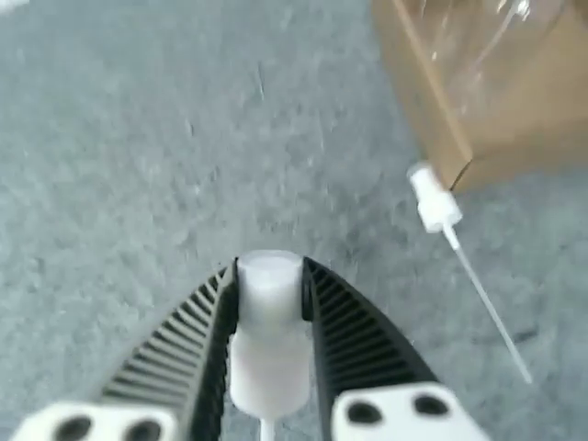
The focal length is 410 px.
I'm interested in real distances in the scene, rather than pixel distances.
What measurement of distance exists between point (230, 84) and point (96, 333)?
0.216 meters

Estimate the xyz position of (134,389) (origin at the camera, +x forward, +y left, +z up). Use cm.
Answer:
(8.2, 3.1, -3.3)

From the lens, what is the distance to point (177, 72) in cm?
35.2

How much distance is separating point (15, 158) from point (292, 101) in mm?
232

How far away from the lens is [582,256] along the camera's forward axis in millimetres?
267

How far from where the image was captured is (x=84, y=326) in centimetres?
28.6

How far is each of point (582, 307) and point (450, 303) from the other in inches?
3.11

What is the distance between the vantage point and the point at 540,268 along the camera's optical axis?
0.269 m

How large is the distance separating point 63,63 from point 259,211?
233 mm

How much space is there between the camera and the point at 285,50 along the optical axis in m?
0.349

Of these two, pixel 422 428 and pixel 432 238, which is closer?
pixel 422 428

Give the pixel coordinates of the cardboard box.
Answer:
[459, 110]

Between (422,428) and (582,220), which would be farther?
(582,220)

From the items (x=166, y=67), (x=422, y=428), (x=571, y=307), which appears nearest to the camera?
(x=422, y=428)

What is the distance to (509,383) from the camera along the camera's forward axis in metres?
0.244

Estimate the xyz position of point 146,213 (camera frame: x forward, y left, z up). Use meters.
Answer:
(0.314, 0.111, 0.008)

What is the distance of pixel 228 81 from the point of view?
344 mm

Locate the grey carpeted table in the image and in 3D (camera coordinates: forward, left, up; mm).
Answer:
(139,139), at (336, 125, 69)

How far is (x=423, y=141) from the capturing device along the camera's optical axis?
0.300 metres
